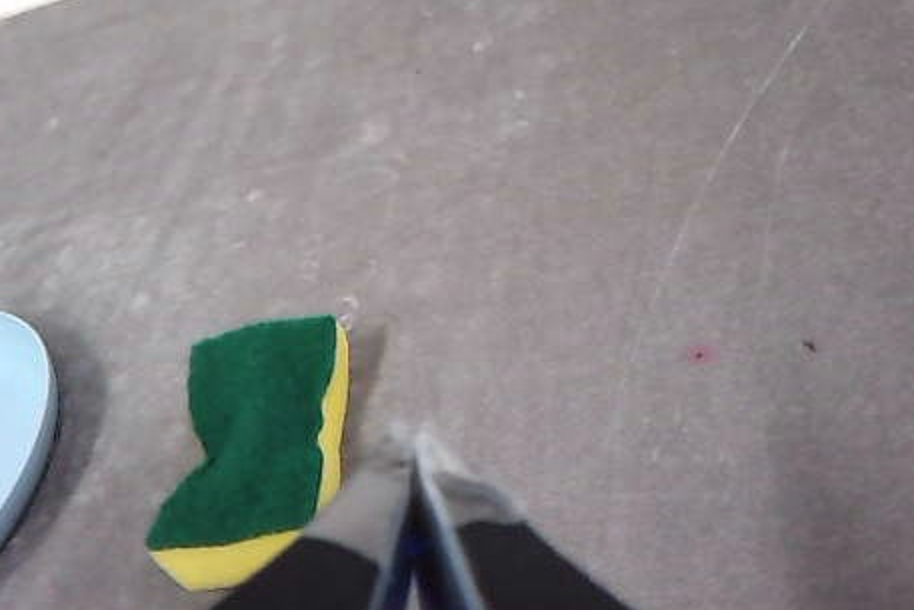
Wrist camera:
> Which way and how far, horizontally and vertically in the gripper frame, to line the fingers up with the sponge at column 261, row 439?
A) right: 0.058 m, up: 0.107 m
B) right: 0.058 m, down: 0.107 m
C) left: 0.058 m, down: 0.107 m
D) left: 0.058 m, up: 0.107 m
C
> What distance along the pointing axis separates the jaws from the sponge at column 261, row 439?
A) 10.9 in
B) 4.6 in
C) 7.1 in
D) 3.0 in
C
